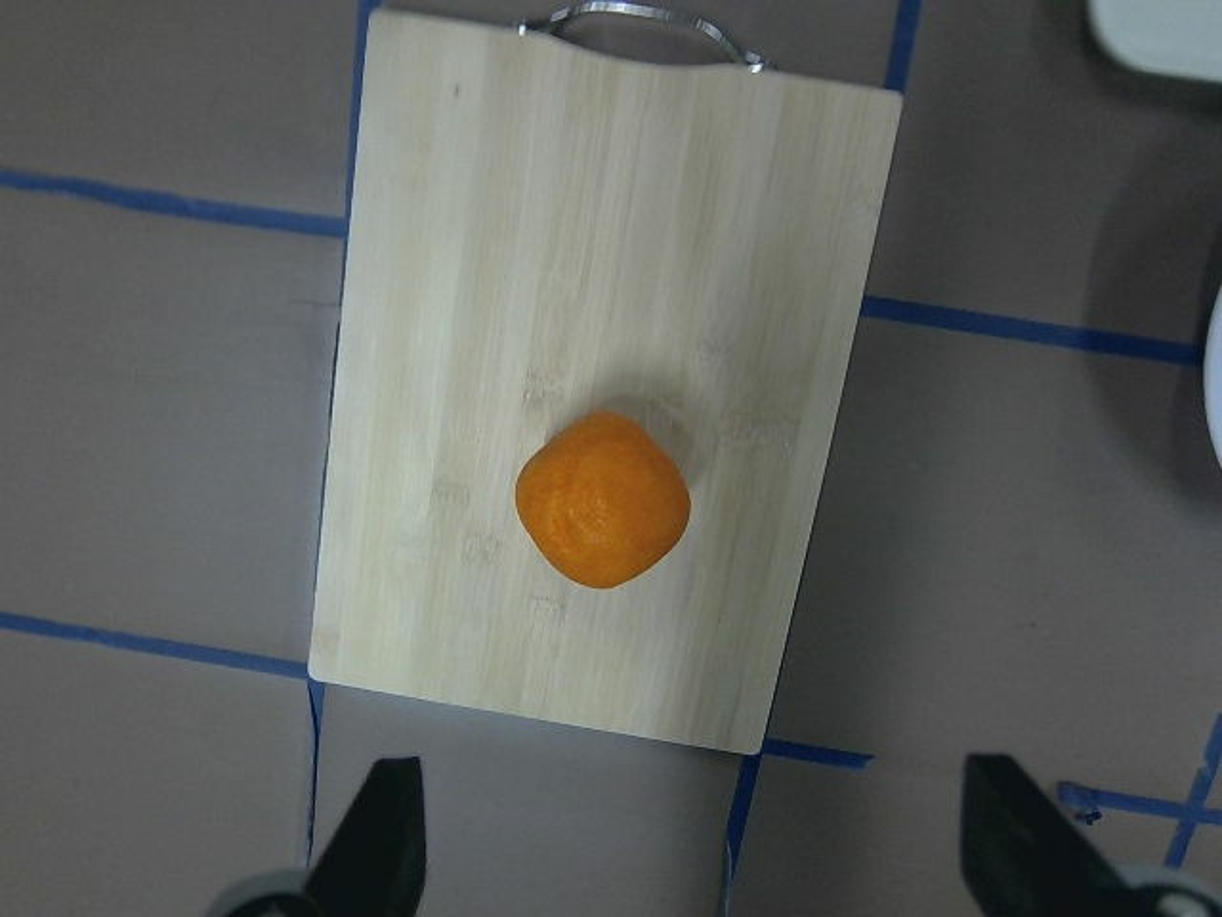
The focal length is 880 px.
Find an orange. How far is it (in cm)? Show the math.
Location: (604, 505)
Opposite edges: (550, 440), (654, 562)
Size in pixels = sqrt((654 - 550)**2 + (562 - 440)**2) = 160 px
Actual size ~ 6.9 cm
Depth = focal length * actual size / size in pixels = 880 * 6.9 / 160 = 38.0 cm
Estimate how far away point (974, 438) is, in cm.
42.9
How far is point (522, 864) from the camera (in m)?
0.494
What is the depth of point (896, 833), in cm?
48.4
